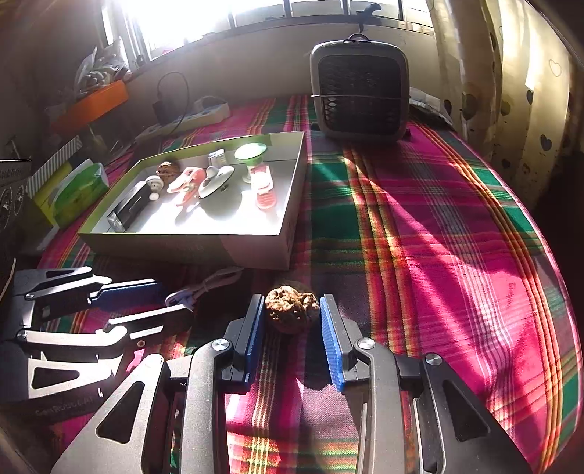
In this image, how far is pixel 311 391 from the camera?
9.7 centimetres

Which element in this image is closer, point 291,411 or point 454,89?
point 291,411

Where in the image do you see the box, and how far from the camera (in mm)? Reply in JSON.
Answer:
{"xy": [255, 251], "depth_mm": 138}

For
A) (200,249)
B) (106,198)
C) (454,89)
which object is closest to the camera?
(200,249)

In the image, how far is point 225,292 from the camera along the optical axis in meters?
0.146

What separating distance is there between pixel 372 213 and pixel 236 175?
0.150 m

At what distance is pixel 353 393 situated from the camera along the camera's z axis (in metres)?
0.064

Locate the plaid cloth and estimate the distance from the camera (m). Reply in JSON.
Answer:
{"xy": [439, 237], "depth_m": 0.150}

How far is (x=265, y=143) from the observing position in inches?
9.11

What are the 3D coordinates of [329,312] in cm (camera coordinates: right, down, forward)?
(1.8, 3.5, 10.1)

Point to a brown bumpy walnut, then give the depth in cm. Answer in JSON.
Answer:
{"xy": [292, 308], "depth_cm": 10.8}

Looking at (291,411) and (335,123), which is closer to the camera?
(291,411)

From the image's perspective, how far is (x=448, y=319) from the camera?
0.108m

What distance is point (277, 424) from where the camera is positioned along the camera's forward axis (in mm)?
85

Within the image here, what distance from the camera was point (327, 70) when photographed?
0.205m

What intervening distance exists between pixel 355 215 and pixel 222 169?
13.5cm

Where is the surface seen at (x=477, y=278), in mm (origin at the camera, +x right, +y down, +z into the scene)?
(134, 29, 121)

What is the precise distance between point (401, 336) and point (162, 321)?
0.136 metres

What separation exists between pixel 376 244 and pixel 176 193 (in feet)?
0.722

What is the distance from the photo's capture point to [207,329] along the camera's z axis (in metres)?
0.129
